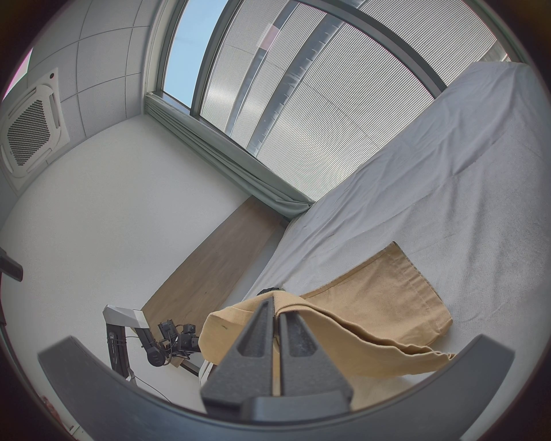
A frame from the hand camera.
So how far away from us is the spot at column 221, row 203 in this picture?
roughly 129.4 cm
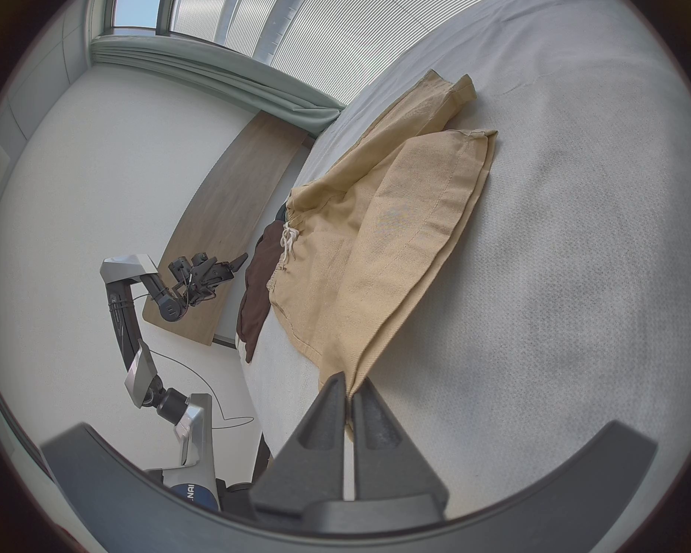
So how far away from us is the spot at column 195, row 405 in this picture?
roughly 34.5 cm
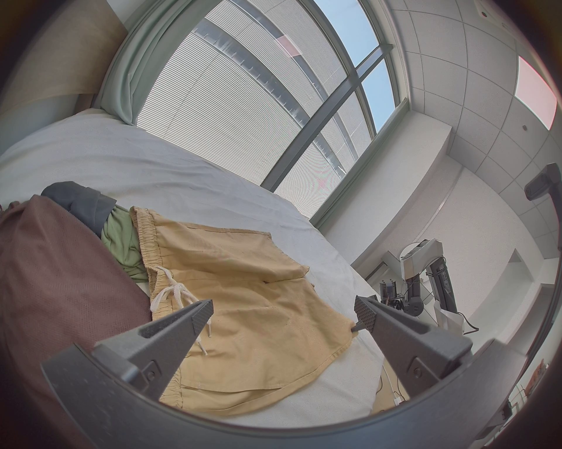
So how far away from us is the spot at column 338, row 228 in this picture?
roughly 214.5 cm
